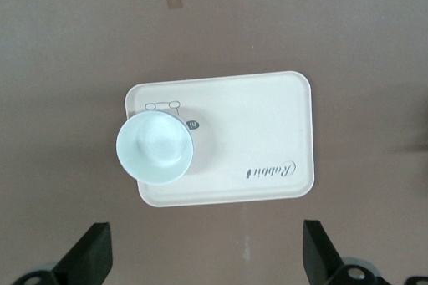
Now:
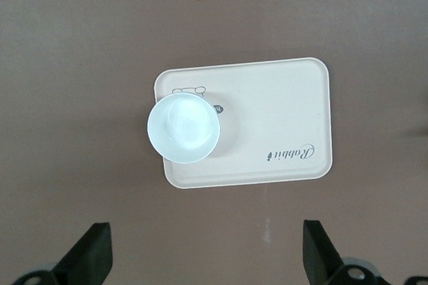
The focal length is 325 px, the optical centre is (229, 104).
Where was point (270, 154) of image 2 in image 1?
[249, 171]
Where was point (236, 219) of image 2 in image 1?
[214, 237]
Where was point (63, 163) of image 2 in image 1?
[32, 180]
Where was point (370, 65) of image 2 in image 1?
[356, 79]
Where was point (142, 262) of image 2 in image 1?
[118, 280]
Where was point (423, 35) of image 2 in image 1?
[412, 47]
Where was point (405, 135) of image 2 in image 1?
[391, 152]
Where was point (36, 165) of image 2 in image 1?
[4, 182]
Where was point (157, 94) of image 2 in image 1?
[128, 109]
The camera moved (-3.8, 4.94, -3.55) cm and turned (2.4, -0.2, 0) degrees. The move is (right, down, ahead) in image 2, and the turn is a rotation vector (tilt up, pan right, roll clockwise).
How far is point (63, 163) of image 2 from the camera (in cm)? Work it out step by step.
Same point in image 1: (32, 180)
Lens distortion: small
With the camera's turn undone = (32, 180) rotated by (-2.4, 0.2, 0) degrees = (31, 194)
Parallax in x = 31 - 63 = -32 px
Pixels from centre = 31 - 229 = -198 px
Depth = (focal length × move right - pixels from centre × move ahead) / parallax = (325 × (-3.8) - (-198) × (-3.55)) / (-32) = (-1235 - 702.9) / (-32) = -1937.9 / (-32) = 60.6 cm
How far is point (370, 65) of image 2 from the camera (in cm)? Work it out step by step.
Same point in image 1: (356, 79)
Lens distortion: small
With the camera's turn undone = (356, 79) rotated by (-2.4, 0.2, 0) degrees = (357, 93)
Parallax in y = 93 - 65 = 28 px
Pixels from centre = 93 - 104 = -11 px
Depth = (focal length × move down - pixels from centre × move ahead) / parallax = (325 × 4.94 - (-11) × (-3.55)) / 28 = (1605.5 - 39.05) / 28 = 1566.45 / 28 = 55.9 cm
